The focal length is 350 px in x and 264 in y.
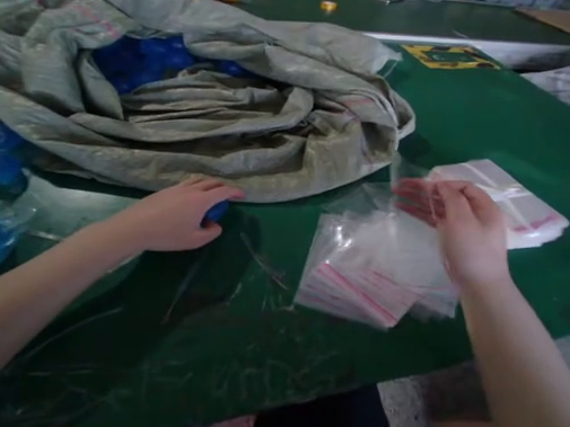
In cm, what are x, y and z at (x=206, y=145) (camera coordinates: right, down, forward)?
(-12.0, -13.7, 52.2)

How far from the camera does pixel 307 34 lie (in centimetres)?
73.7

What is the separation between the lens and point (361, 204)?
50.2cm

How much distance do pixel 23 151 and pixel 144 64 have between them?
32.5 cm

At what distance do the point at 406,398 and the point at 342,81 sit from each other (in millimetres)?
1106

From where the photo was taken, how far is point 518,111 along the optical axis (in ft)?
2.48

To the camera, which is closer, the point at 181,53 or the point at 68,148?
the point at 68,148

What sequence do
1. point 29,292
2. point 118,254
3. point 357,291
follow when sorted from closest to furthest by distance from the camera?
point 29,292, point 118,254, point 357,291

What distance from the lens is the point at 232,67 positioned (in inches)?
25.60

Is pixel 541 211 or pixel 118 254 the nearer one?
pixel 118 254

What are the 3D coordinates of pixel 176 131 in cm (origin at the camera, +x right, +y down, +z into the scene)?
(-15.9, -15.9, 49.5)

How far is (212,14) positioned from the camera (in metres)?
0.62

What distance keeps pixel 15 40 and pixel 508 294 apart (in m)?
0.74

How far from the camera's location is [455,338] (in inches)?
15.80

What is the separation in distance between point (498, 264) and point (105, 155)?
45.0cm

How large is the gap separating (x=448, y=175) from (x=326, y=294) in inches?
11.16

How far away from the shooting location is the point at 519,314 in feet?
1.00

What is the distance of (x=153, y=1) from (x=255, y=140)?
1.413 feet

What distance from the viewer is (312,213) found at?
48.1cm

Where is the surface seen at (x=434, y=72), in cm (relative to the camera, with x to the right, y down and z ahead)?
(40.1, -49.5, 84.2)

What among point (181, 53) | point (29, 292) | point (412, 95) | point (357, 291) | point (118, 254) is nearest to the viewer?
point (29, 292)

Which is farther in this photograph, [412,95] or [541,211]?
[412,95]

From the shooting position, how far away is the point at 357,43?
2.372 feet
